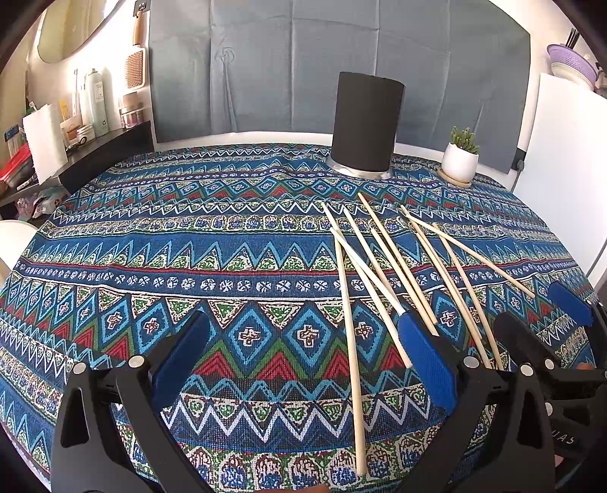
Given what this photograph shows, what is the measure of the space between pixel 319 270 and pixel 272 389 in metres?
0.102

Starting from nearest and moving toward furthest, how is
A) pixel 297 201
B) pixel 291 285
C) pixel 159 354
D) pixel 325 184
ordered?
pixel 159 354, pixel 291 285, pixel 297 201, pixel 325 184

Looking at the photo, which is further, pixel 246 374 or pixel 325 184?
pixel 325 184

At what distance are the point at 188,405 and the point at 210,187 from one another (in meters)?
0.268

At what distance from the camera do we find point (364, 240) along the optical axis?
22.3 centimetres

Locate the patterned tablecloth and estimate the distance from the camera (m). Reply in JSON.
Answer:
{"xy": [227, 265], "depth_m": 0.187}

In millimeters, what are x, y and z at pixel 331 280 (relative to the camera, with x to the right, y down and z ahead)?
(23, 26, 182)

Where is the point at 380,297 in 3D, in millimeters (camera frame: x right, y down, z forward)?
(60, 39, 170)

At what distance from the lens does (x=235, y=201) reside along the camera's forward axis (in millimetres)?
266

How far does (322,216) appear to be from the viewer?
249 mm

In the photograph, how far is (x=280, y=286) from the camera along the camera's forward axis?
0.174 meters

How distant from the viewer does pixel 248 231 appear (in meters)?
0.222

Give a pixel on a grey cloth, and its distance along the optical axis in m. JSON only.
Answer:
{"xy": [341, 57], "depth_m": 0.411}

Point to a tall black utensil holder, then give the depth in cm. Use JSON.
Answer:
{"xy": [364, 125], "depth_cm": 30.2}

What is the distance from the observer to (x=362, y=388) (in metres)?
0.115

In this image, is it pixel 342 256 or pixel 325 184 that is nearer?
pixel 342 256

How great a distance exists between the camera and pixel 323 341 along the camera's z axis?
14.0 cm

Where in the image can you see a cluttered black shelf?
(76,140)

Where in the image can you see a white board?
(561, 151)

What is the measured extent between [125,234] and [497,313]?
15.32 inches

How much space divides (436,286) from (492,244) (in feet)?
0.517

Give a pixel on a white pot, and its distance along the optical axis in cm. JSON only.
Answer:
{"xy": [459, 159], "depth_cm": 36.1}

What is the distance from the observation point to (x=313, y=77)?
447 millimetres
